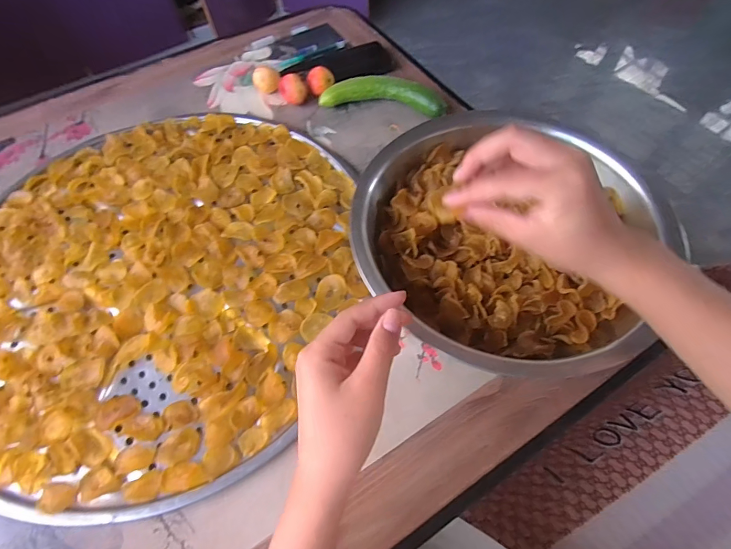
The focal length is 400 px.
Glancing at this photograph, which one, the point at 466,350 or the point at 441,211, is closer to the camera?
the point at 441,211

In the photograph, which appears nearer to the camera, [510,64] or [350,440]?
[350,440]

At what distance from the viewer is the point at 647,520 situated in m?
0.518

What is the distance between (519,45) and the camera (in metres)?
1.951

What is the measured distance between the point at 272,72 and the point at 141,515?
58.5cm

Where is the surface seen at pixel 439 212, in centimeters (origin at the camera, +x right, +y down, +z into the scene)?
(5.3, -4.5, 28.7)

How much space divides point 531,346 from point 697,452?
0.380m

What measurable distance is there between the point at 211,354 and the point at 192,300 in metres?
0.070

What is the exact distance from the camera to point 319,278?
459 mm

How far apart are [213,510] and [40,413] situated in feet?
0.658

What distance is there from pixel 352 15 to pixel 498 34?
5.177ft

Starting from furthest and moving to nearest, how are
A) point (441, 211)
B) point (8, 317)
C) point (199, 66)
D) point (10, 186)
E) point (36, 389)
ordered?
1. point (199, 66)
2. point (10, 186)
3. point (8, 317)
4. point (36, 389)
5. point (441, 211)

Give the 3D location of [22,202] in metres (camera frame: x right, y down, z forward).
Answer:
(-0.446, -0.094, 0.518)

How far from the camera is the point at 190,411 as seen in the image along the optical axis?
38.6 cm

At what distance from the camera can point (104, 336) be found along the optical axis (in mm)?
419

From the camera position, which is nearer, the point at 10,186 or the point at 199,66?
the point at 10,186

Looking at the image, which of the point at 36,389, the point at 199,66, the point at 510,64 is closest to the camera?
the point at 36,389

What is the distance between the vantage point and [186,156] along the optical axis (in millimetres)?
556

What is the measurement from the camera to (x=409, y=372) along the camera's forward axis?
0.406 m

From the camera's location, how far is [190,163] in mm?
547

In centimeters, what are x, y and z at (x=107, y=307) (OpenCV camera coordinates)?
(-29.2, 3.7, 44.9)

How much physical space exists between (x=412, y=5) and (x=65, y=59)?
69.40 inches

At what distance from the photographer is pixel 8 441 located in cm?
37.6
